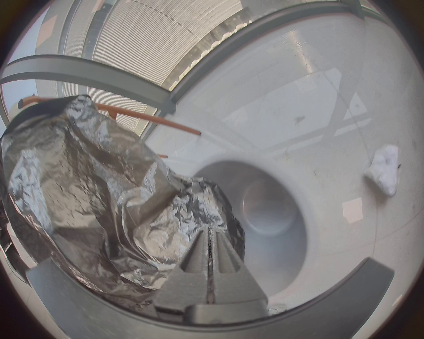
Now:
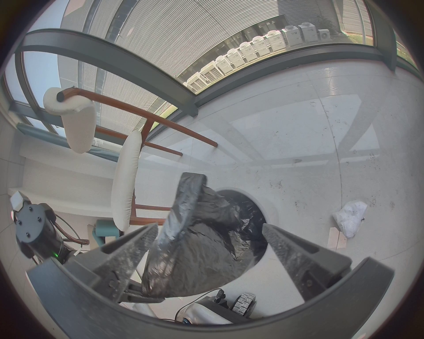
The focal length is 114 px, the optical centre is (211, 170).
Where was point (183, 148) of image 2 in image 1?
[167, 150]
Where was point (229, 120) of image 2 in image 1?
[208, 104]
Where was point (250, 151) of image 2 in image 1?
[239, 127]
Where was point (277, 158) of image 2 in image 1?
[274, 124]
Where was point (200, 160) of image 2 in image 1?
[186, 157]
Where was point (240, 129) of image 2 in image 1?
[221, 109]
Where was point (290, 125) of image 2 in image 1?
[278, 85]
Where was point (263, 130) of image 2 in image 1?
[247, 100]
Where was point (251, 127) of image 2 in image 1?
[234, 102]
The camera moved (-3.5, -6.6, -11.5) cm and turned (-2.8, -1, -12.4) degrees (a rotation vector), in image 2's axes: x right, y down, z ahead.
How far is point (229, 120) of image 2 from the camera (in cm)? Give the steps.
In image 1: (208, 104)
Lens distortion: too large to triangulate
Depth ≈ 63.2 cm
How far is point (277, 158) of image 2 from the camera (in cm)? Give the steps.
In image 1: (274, 124)
Lens distortion: too large to triangulate
Depth ≈ 43.0 cm
